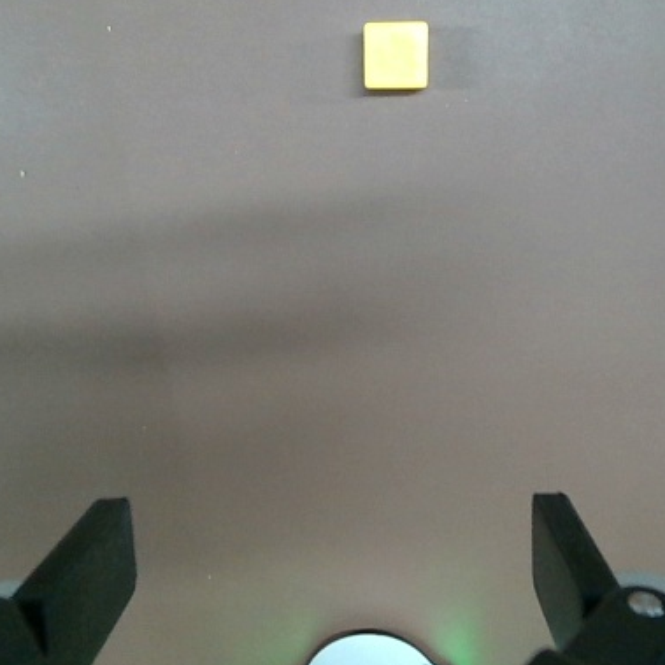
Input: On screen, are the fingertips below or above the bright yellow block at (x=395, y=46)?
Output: below
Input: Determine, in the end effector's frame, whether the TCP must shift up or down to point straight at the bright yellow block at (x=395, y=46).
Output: up
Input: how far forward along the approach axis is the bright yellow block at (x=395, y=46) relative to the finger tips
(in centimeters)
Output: 39.3 cm
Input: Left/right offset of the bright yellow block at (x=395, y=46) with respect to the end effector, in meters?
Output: 0.028 m to the right
